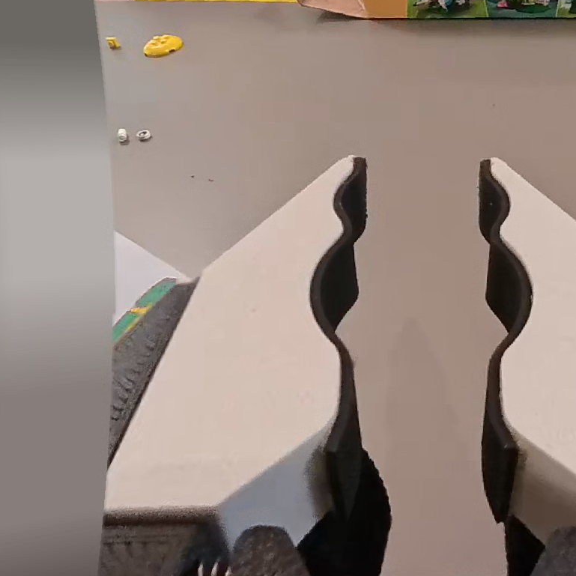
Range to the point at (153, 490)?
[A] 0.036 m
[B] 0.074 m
[B]
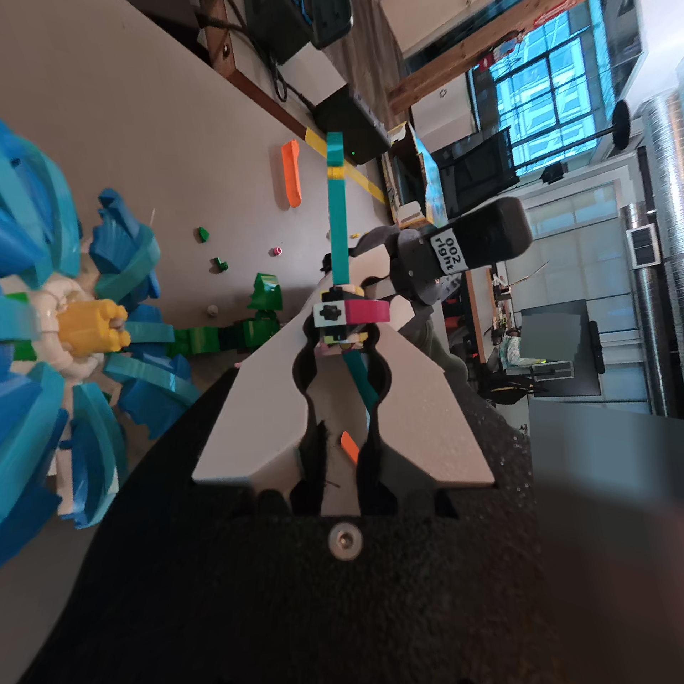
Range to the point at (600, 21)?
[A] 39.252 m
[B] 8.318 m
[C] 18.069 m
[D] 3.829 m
[D]
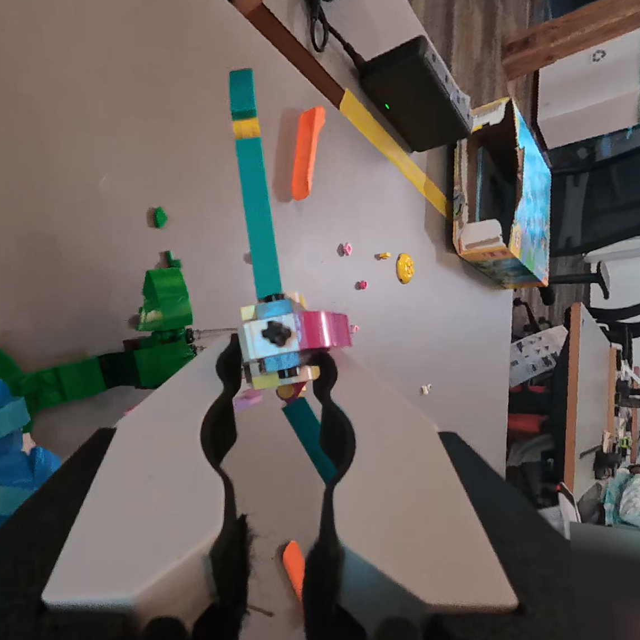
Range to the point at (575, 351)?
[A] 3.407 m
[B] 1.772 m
[B]
